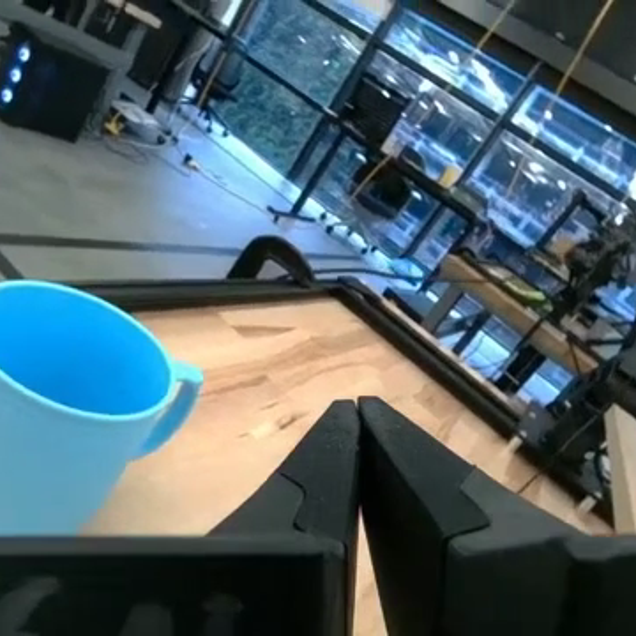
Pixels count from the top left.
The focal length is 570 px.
Question: State the gripper-frame displacement from the fingertips to the blue mug at x=57, y=442. Measure in m. Round it. Leave out the unit. Positive means right and down and forward.
Answer: -0.10, 0.06, 0.09

